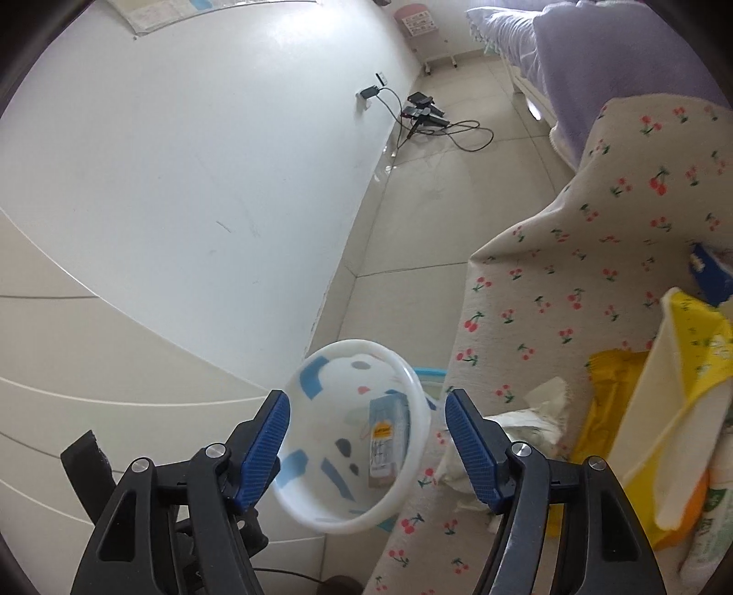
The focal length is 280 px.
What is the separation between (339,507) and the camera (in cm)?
25.4

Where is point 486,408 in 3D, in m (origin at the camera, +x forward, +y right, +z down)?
(0.173, 0.080, 0.059)

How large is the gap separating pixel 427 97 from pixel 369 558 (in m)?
1.736

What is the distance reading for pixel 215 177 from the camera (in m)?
0.440

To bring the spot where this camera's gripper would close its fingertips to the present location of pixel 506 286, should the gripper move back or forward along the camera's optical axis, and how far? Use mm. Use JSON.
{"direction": "forward", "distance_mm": 78}

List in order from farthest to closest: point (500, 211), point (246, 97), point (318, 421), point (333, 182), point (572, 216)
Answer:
point (333, 182)
point (500, 211)
point (246, 97)
point (318, 421)
point (572, 216)

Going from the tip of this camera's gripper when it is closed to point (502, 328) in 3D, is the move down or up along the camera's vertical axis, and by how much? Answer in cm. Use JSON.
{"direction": "up", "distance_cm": 3.1}

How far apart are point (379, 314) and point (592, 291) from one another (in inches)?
21.64

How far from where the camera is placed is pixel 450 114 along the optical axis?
109.5cm

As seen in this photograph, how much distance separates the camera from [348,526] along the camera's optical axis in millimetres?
179

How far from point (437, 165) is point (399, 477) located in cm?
102.0

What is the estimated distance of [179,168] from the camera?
1.216 feet

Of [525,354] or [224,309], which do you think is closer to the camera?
[525,354]

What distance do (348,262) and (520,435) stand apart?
2.341 feet

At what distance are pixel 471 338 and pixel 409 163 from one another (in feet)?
3.384

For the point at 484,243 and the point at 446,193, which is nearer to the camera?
the point at 484,243

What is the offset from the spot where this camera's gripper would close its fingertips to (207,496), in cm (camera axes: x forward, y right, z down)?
(-7.5, -4.3, 0.9)

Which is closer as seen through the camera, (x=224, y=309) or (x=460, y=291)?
(x=224, y=309)

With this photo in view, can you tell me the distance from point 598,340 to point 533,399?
0.224 ft

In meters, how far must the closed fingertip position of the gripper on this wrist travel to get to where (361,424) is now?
0.270

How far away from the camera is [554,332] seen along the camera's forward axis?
0.171 metres

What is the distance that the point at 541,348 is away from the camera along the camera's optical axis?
0.172 metres

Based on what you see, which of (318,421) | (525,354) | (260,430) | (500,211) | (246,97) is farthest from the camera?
(500,211)

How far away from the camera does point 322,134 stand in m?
0.703

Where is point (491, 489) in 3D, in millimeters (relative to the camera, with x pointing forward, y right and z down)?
(65, 36, 49)

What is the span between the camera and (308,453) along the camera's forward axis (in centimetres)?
31.0

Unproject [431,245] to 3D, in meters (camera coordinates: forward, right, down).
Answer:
(0.722, 0.167, -0.204)
